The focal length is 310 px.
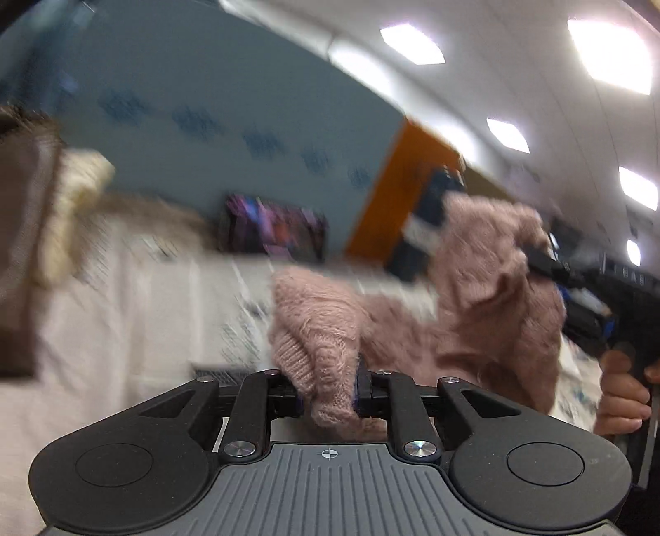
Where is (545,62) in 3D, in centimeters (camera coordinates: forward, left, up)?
(162.6, -183.7, 189.6)

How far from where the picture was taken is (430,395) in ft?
0.296

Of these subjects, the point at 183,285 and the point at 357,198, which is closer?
the point at 183,285

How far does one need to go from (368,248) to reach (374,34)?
148.04 inches

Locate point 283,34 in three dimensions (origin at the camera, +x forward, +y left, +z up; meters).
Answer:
(0.260, 0.054, 0.280)

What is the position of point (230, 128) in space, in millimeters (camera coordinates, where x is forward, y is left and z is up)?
(297, 112, 171)

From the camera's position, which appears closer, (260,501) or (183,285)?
(260,501)

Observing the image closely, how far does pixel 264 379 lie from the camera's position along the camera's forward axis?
0.096 m

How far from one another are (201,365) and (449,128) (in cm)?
523.3

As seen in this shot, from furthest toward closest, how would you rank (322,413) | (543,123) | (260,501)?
(543,123) > (322,413) > (260,501)

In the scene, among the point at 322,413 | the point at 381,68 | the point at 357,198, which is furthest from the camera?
the point at 381,68

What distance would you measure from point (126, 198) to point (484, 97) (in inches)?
169.70

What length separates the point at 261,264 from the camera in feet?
1.116

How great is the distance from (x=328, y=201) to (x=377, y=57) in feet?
13.851

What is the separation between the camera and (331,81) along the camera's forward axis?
0.328 metres

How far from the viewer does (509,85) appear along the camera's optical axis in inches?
95.69

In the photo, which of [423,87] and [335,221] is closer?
[335,221]

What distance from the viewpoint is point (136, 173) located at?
26.0 centimetres

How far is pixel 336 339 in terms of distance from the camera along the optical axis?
0.347 feet

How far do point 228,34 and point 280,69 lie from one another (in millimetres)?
77

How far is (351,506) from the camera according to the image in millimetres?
47

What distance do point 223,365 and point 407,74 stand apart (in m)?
4.755

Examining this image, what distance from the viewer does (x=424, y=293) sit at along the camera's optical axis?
0.537 metres
